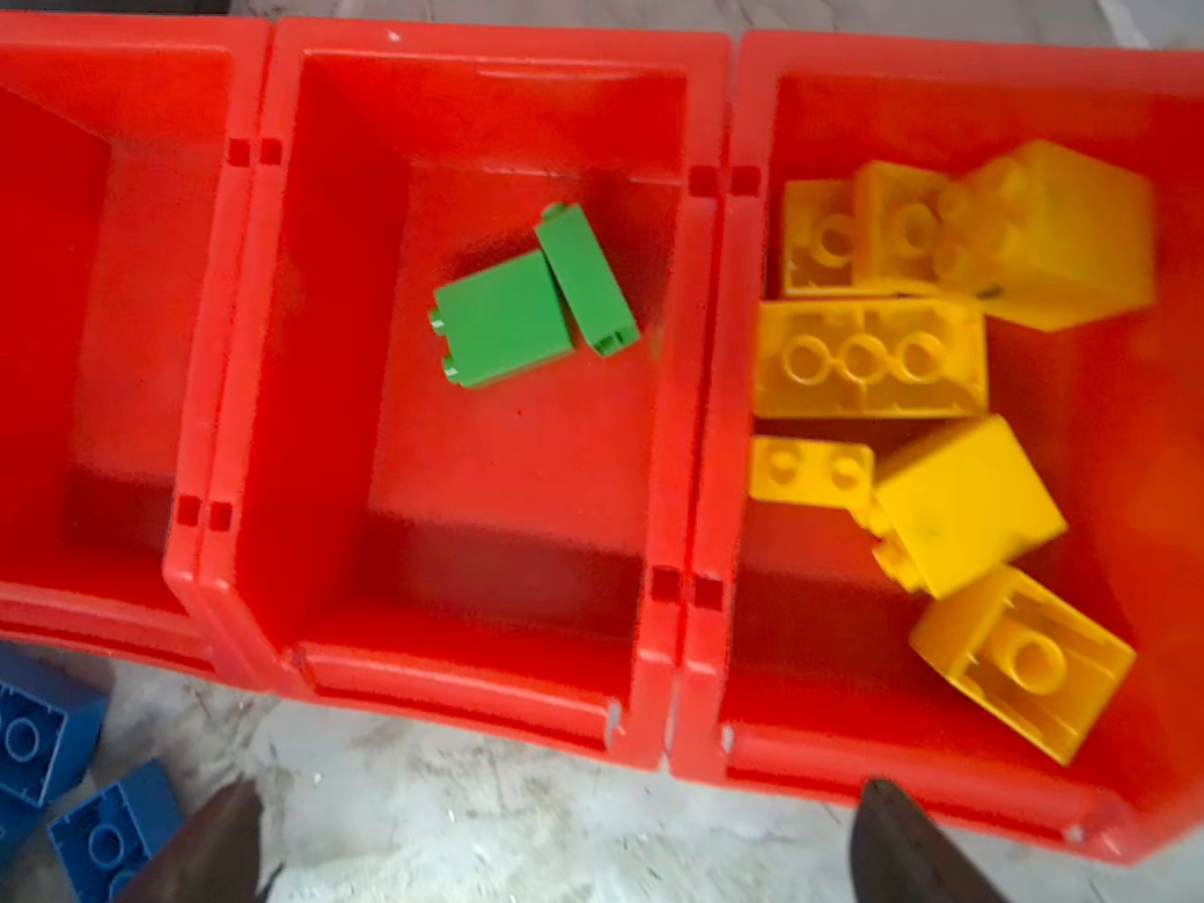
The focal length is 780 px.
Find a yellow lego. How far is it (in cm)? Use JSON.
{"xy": [1003, 636], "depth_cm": 19.8}
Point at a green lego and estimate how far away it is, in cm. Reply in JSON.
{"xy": [570, 246], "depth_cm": 23.3}
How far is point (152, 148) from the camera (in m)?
0.296
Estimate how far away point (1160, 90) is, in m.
0.168
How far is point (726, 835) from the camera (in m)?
0.245
